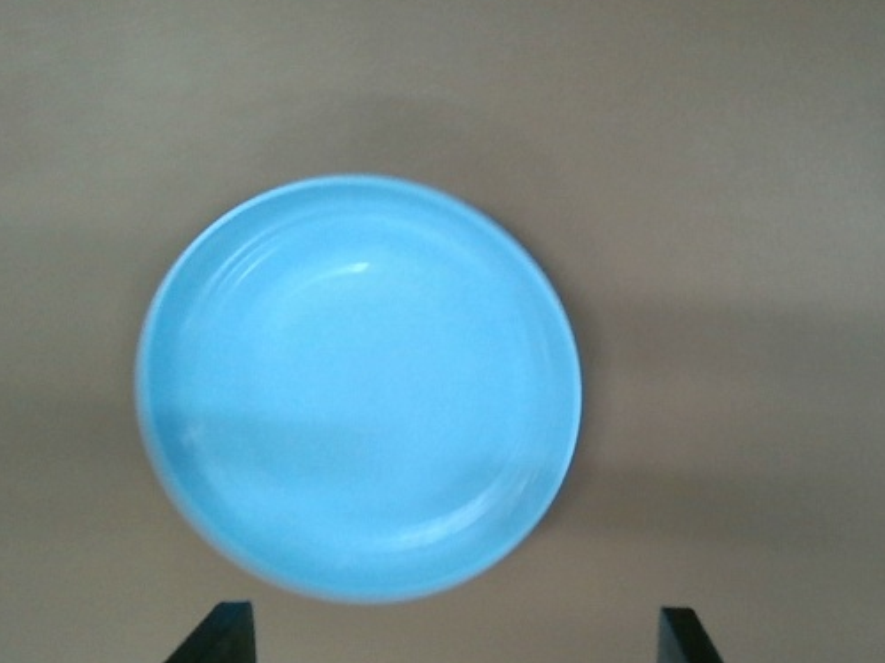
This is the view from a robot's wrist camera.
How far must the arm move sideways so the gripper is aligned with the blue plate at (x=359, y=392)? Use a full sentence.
Seen from the wrist camera, the blue plate at (x=359, y=392) is offset from the fingertips by 5.9 centimeters left.

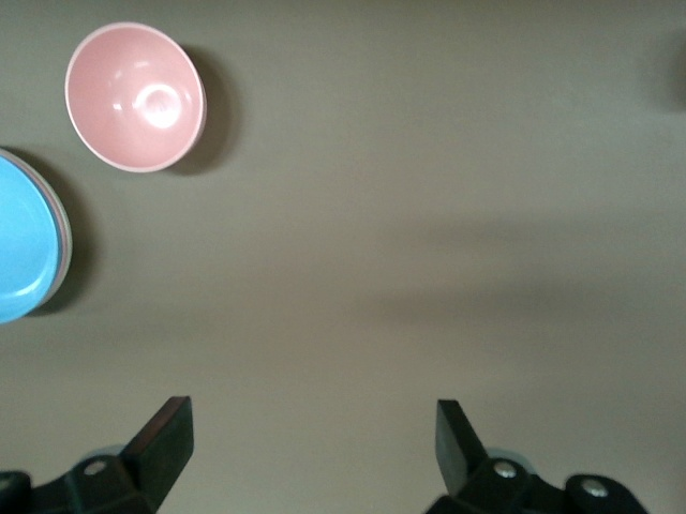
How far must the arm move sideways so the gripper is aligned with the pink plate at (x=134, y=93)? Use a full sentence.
Seen from the wrist camera, the pink plate at (x=134, y=93) is offset from the fingertips by 21.1 centimeters left.

